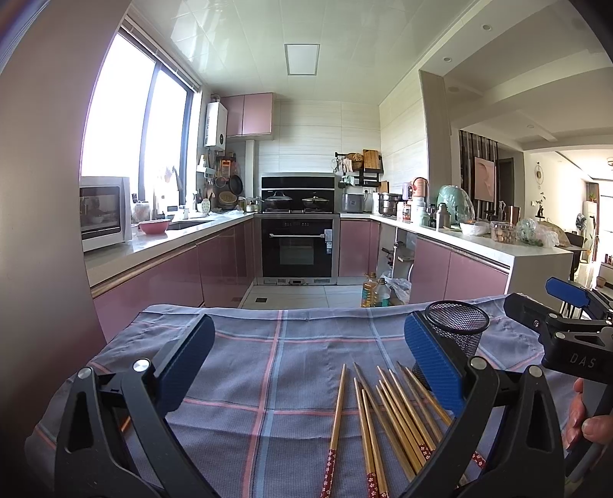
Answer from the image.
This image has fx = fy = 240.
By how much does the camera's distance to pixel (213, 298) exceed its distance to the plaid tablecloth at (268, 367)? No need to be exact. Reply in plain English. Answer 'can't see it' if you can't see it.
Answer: Depth difference is 1.0 m.
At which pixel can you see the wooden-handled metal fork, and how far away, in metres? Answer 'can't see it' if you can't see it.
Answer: can't see it
